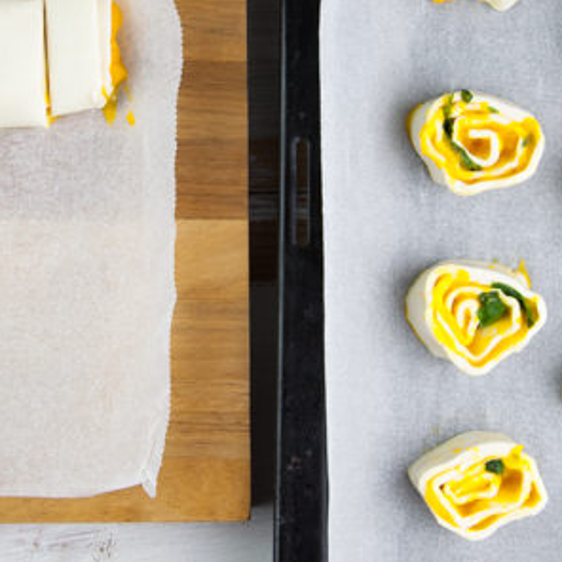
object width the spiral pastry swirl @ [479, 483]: 4.1 cm
